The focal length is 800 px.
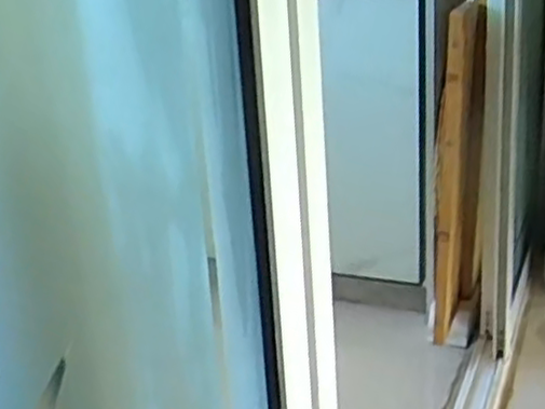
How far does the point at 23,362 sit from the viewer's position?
285mm

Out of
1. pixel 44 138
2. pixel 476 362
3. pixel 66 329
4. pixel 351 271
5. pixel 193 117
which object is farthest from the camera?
pixel 351 271

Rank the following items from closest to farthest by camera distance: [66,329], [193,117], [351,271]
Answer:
[66,329]
[193,117]
[351,271]

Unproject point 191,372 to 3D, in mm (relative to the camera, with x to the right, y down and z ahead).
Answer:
(-36, 76, 362)

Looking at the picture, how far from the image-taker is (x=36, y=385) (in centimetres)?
28.9

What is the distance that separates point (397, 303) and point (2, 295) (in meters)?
1.572

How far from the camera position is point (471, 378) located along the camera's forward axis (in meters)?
1.429

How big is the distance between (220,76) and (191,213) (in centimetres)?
6.4

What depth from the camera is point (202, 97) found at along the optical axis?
347mm

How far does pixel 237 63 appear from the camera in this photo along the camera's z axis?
36.7 cm

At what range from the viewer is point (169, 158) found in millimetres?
326

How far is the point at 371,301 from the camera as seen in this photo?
1782mm

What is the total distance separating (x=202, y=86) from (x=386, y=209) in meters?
1.329

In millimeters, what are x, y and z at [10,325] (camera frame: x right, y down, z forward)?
(-91, 42, 280)

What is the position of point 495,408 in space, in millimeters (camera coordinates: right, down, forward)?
(384, 351, 1368)

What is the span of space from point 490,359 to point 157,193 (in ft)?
4.310

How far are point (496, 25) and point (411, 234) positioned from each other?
0.462 meters

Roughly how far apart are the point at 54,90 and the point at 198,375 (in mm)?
158

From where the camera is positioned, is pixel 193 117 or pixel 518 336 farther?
pixel 518 336

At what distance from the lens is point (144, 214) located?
1.015 ft

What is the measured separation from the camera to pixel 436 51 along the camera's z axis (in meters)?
1.604

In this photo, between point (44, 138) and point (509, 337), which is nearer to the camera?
point (44, 138)
